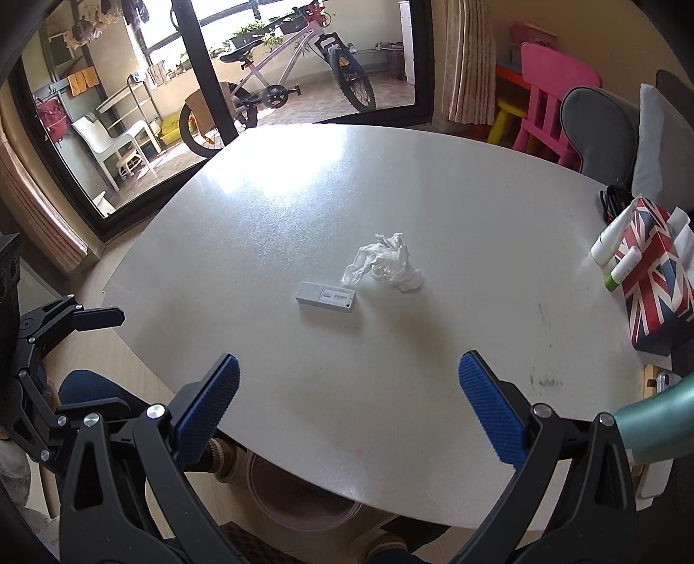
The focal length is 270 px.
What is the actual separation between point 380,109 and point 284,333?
1.436 metres

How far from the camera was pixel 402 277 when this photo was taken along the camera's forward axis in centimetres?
23.2

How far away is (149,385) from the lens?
0.708 m

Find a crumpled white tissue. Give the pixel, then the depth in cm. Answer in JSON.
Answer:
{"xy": [385, 262], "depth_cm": 24.3}

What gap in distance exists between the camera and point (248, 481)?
0.349 m

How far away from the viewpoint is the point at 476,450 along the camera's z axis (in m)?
0.163

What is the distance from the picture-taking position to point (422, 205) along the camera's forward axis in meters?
0.316

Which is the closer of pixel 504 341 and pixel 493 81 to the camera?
pixel 504 341

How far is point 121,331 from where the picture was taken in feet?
0.909

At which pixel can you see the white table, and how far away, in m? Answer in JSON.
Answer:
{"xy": [433, 347], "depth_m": 0.219}

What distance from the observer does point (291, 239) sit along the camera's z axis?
0.314 m

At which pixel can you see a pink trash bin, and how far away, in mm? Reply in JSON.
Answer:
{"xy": [299, 505], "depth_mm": 406}

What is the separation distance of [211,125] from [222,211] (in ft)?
4.312

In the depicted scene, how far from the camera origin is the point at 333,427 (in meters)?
0.193

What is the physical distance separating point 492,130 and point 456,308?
4.425ft

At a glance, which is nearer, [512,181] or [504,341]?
[504,341]

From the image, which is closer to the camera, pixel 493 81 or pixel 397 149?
pixel 397 149

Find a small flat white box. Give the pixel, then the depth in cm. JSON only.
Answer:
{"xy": [325, 296], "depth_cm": 25.2}

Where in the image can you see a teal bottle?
(654, 429)

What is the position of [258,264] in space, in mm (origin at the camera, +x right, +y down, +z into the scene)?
(-104, -19, 300)

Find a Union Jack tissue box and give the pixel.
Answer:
[651,282]

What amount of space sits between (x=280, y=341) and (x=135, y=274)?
1.006 ft

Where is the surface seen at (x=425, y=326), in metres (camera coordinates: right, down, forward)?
(0.070, 0.040, 0.230)
